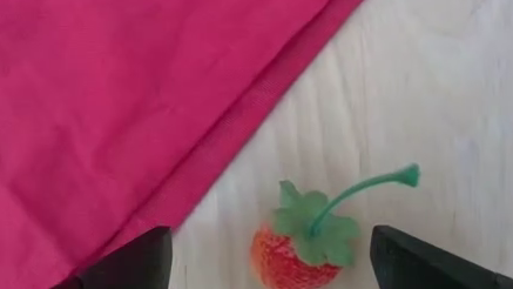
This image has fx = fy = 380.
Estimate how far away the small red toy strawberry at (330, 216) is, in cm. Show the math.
Real size ~ 2.8 cm
Endpoints: (286, 181), (357, 239)
Size in pixels = sqrt((357 - 286)**2 + (239 - 181)**2) = 92 px
Distance = focal length * real size / size in pixels = 380 * 2.8 / 92 = 11.6 cm
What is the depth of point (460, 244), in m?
0.113
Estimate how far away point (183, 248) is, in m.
0.123
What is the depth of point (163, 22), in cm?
12.2
